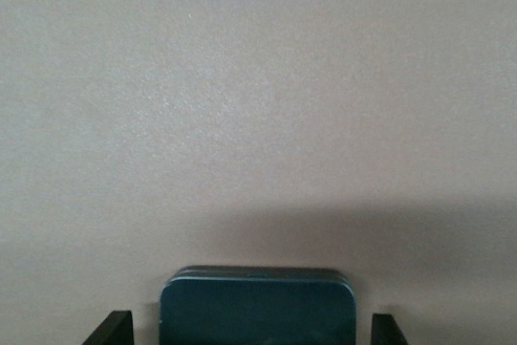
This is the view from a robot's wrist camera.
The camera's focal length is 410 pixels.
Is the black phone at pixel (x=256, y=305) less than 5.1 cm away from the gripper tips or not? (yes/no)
Yes
